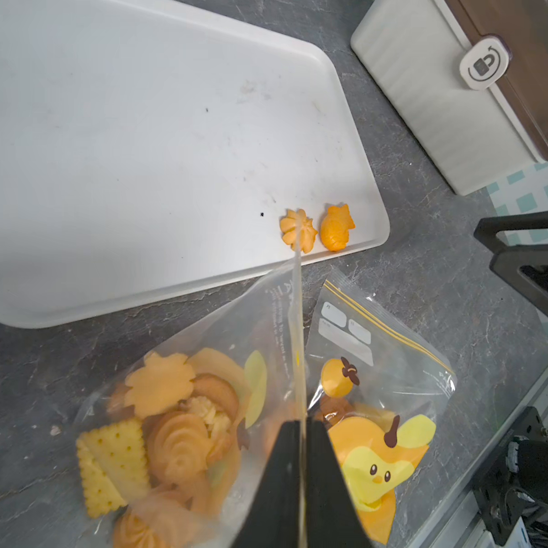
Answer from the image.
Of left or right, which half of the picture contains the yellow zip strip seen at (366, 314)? right
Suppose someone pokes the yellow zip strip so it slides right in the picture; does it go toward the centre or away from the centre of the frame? away from the centre
